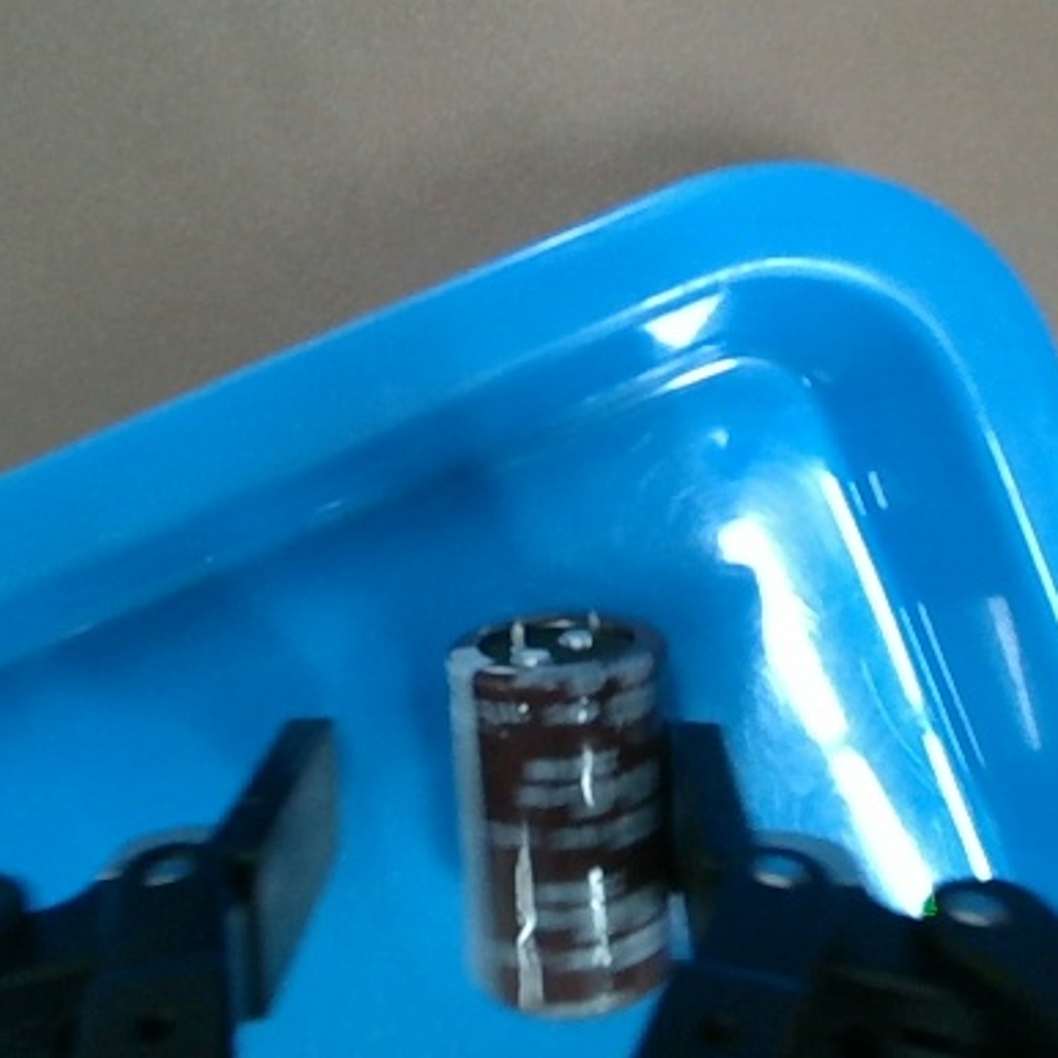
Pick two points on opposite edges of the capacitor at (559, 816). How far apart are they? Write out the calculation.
Actual size ≈ 2.7 cm
Edge pixels: (463, 824), (671, 807)
Size in the image = sqrt((671 - 463)^2 + (824 - 807)^2) = 209 px
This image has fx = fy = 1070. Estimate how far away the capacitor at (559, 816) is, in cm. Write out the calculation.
Distance from the camera = focal length * actual size / size in the image = 1070 * 2.7 / 209 = 13.8 cm
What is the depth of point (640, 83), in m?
0.156
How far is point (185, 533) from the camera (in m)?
0.133
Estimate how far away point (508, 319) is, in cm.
12.6
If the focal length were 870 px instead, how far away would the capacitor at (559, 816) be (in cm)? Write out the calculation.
Distance from the camera = focal length * actual size / size in the image = 870 * 2.7 / 209 = 11.2 cm
